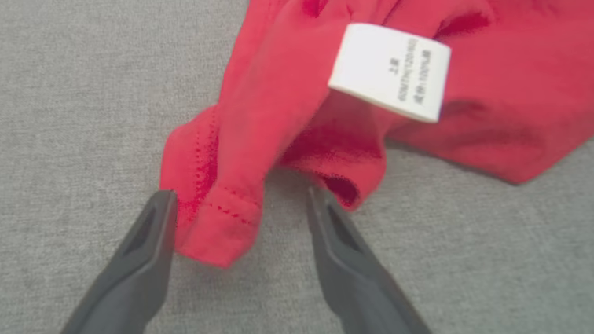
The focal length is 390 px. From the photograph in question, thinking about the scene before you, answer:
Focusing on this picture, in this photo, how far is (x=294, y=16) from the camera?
0.14 meters

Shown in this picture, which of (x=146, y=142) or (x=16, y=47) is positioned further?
(x=16, y=47)

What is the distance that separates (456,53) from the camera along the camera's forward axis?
16.4 centimetres

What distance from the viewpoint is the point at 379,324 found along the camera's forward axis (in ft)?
0.23

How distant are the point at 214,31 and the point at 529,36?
14.6 centimetres

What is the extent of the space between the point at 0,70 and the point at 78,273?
0.382 ft

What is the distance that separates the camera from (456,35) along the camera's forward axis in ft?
0.57

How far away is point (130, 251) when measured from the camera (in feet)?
0.26

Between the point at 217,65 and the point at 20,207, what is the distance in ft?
0.34

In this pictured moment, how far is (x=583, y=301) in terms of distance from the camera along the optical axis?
14.1cm

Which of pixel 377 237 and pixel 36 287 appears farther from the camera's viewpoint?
pixel 377 237

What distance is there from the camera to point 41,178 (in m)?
0.13

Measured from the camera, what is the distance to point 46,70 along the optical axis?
0.553ft

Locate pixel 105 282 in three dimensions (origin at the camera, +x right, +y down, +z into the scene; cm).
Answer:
(-3.7, 2.2, 7.0)

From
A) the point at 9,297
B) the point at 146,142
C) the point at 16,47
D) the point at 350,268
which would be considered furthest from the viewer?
the point at 16,47

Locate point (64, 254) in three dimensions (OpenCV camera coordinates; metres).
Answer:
(-0.077, 0.029, 0.120)

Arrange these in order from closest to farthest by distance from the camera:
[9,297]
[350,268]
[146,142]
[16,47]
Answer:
1. [350,268]
2. [9,297]
3. [146,142]
4. [16,47]

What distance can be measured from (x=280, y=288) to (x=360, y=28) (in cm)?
8.5

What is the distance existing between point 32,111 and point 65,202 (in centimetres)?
5.2

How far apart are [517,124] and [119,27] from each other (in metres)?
0.19

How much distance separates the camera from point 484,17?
0.18 meters

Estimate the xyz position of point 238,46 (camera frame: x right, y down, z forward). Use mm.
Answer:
(-28, -57, 183)

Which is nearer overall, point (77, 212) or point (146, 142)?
point (77, 212)
